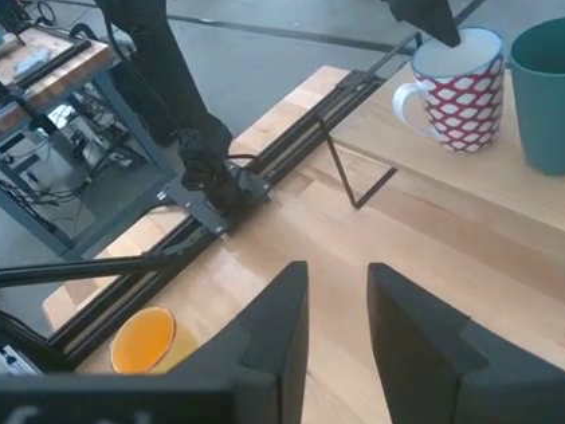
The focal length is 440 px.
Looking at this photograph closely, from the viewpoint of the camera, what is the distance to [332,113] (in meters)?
0.84

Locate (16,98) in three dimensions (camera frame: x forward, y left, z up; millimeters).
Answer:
(1614, 956, 410)

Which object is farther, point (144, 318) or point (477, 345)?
point (144, 318)

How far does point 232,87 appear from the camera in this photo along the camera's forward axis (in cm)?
286.7

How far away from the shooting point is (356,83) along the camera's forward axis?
0.87 m

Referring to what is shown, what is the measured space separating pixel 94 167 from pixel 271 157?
1944 mm

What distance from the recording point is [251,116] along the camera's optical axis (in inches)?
100.02

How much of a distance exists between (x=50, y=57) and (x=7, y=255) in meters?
1.01

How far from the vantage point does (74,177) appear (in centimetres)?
250.0

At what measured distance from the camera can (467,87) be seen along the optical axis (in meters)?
0.39

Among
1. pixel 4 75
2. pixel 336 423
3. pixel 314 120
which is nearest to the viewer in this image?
pixel 336 423

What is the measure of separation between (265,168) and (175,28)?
12.288 feet

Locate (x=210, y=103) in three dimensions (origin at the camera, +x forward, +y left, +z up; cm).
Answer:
(283.2, 46.1, 69.8)

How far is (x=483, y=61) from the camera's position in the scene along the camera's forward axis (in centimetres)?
39.2

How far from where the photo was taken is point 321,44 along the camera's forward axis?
9.299ft

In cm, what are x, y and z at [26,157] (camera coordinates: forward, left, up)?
(288.4, 164.4, 35.2)

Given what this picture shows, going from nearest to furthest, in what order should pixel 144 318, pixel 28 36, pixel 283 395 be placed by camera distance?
pixel 283 395
pixel 144 318
pixel 28 36

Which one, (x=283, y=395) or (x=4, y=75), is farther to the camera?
(x=4, y=75)

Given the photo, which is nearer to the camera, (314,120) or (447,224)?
(447,224)

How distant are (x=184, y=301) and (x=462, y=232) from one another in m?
0.42

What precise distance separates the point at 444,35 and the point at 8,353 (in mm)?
646

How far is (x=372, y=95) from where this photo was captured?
23.41 inches
